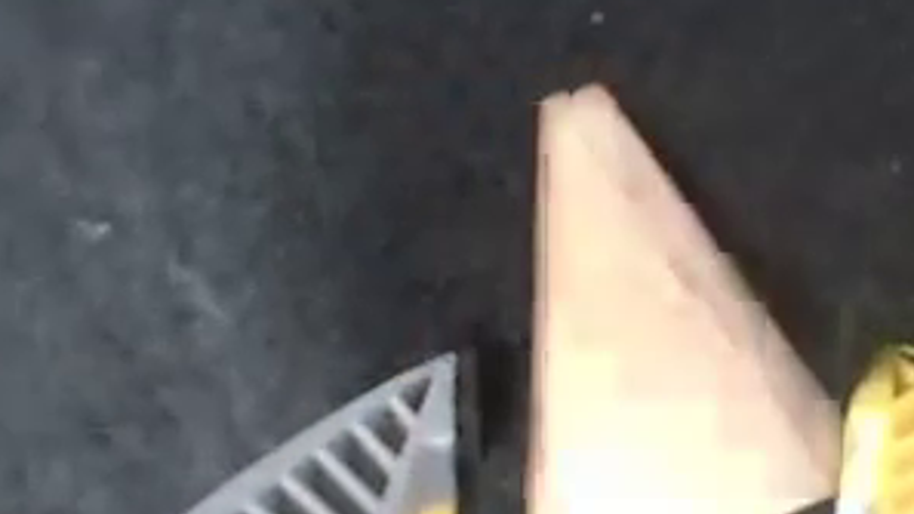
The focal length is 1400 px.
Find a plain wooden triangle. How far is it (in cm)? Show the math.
Pixel: (626, 377)
Endpoints: (533, 356), (804, 363)
Size in the image = √((804 - 533)² + (363 - 356)²) = 271 px
Physical size ≈ 2.2 cm
Distance from the camera = focal length × physical size / size in the image = 1400 × 2.2 / 271 = 11.4 cm
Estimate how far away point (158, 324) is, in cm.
11.0
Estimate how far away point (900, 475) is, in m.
0.107
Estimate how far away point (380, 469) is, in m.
0.106
